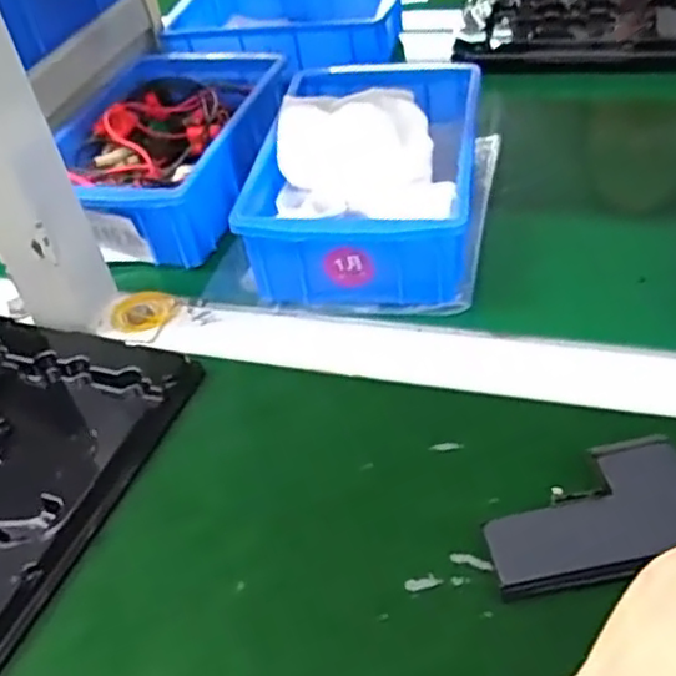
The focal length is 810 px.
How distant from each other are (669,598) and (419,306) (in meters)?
0.250

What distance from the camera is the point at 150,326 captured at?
496mm

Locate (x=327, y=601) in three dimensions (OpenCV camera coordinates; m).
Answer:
(-0.004, 0.111, 0.340)

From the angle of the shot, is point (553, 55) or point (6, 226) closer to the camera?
point (6, 226)

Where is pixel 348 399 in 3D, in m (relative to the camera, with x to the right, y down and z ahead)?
(0.006, 0.033, 0.429)

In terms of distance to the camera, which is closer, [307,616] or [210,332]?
[307,616]

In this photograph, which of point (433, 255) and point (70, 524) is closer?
point (70, 524)

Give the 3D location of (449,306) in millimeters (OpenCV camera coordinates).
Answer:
(65, -19, 475)

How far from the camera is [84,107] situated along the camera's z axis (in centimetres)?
60.9

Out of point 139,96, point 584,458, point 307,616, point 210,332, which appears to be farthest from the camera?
point 139,96

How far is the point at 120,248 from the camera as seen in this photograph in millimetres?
542

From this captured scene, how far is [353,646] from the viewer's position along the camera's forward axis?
325 mm

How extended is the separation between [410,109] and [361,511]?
0.849 ft

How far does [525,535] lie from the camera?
13.61 inches

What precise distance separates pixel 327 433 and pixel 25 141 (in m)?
0.217

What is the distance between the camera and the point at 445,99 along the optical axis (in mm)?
576

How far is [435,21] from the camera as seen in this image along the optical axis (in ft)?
2.545

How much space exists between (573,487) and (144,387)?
8.97 inches

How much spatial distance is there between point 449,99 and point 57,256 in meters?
0.292

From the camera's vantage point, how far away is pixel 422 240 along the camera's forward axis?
443 mm

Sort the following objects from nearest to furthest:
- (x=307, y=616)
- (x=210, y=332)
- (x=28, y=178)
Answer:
(x=307, y=616)
(x=28, y=178)
(x=210, y=332)

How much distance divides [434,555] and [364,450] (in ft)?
0.219

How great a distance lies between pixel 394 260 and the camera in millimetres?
457
